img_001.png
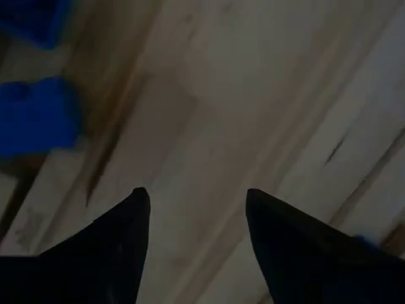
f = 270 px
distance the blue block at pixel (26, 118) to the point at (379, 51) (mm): 182
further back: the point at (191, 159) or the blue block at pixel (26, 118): point at (191, 159)
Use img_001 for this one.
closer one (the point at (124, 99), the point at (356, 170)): point at (124, 99)
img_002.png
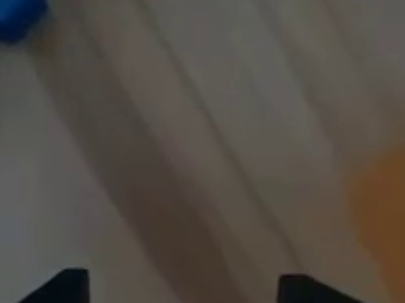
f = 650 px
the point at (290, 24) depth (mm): 262
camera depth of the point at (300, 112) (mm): 260
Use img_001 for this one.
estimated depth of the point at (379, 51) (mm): 163
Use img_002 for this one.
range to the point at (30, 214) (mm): 251
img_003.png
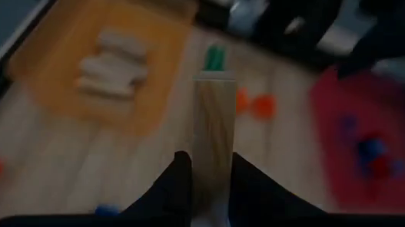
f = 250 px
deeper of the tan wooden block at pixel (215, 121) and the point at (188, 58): point at (188, 58)
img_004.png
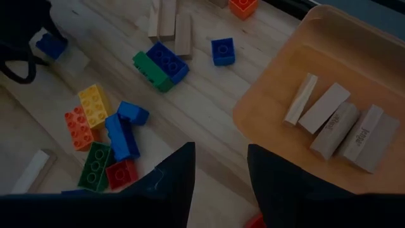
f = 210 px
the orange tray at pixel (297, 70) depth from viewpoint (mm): 299
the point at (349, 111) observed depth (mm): 254
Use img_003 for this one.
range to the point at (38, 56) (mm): 326
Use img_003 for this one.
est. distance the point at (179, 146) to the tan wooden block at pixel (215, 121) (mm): 286
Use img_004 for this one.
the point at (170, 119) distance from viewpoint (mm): 307
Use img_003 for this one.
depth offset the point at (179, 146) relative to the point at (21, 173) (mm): 88
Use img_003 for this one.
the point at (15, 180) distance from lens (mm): 272
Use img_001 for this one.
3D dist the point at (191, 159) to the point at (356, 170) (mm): 117
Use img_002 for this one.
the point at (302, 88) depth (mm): 261
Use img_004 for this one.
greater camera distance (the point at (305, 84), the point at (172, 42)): point at (172, 42)
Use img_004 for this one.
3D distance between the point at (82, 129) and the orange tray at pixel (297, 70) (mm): 328
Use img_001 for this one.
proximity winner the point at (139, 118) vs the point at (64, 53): point at (64, 53)
